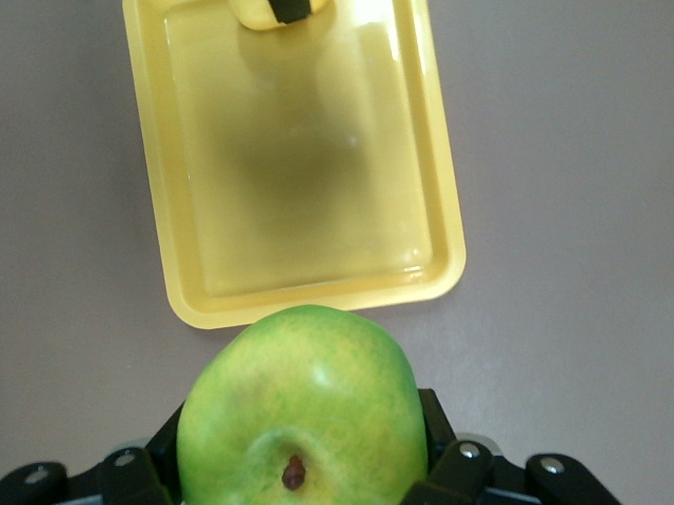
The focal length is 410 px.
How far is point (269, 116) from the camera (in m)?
0.38
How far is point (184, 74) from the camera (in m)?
0.38
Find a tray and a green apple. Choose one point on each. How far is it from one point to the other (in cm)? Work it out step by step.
Tray: pixel (300, 170), depth ≈ 37.5 cm
Green apple: pixel (302, 415), depth ≈ 11.2 cm
Offset in the image plane ≈ 12.3 cm
Depth offset = 37.5 − 11.2 = 26.3 cm
Total distance = √(offset in the image plane² + depth offset²) = √(12.3² + 26.3²) = 29.0 cm
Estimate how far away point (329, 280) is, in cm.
37.3
